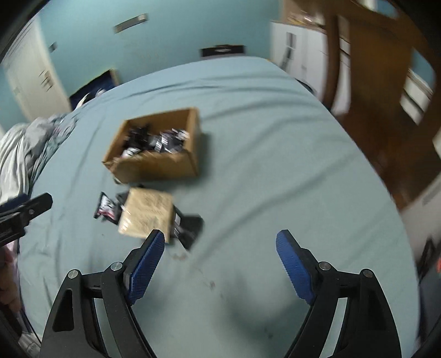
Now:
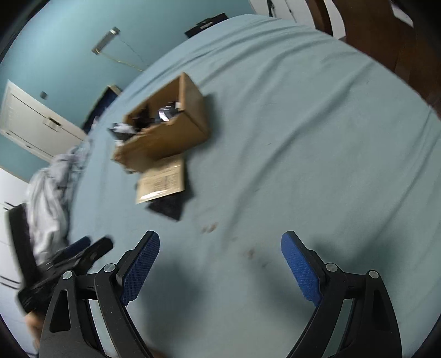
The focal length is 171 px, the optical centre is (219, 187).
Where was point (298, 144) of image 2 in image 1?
[269, 209]
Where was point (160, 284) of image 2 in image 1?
hidden
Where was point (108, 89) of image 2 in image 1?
[107, 71]
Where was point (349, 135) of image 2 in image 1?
[311, 212]
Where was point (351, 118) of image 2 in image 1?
[317, 199]
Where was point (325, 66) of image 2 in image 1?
[314, 145]
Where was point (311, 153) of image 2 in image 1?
[277, 219]
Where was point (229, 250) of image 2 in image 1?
[194, 278]
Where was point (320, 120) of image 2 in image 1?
[293, 194]
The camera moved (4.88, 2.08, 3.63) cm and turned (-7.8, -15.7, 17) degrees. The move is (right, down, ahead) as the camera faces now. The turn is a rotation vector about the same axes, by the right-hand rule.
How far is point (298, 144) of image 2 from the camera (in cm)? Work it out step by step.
In image 1: (269, 209)
Lens distortion: too large to triangulate
Estimated depth: about 19.0 cm
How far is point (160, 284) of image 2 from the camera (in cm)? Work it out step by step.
In image 1: hidden, so can't triangulate
Estimated depth: about 22.0 cm
